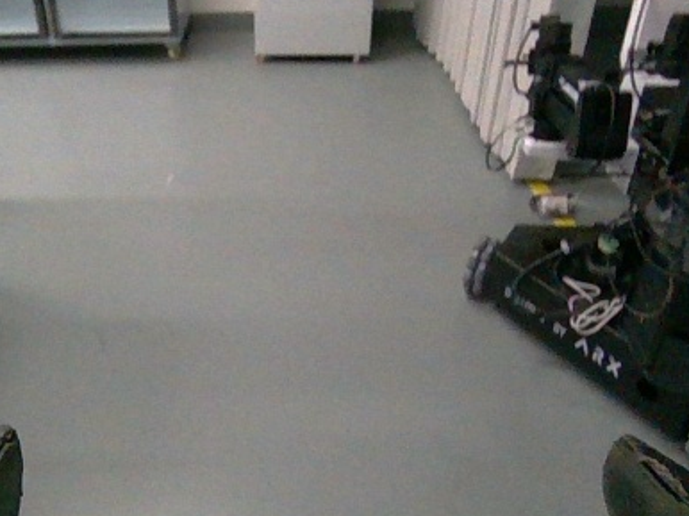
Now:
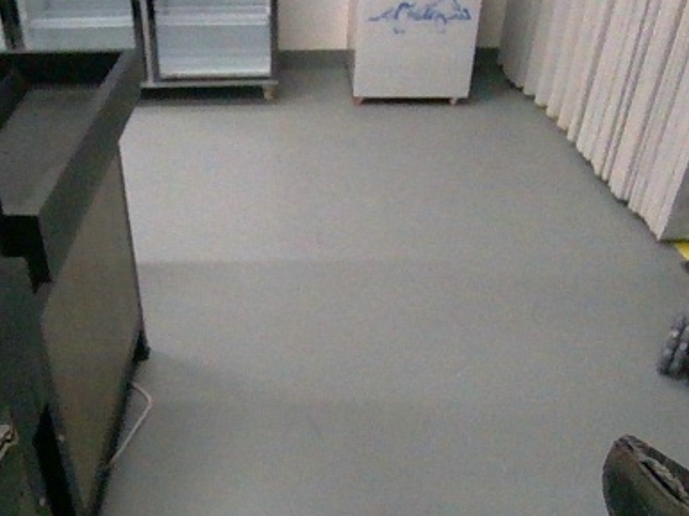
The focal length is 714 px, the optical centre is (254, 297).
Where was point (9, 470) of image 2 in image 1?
on the gripper
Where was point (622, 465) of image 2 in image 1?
on the gripper
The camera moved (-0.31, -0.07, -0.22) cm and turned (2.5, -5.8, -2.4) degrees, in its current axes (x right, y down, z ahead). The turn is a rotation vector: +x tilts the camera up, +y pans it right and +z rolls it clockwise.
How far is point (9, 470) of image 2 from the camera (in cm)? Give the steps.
Same point in image 1: it moves with the camera, so can't triangulate
Depth ≈ 9.4 cm
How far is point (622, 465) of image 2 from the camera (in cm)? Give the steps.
Same point in image 1: it moves with the camera, so can't triangulate
Depth ≈ 9.6 cm
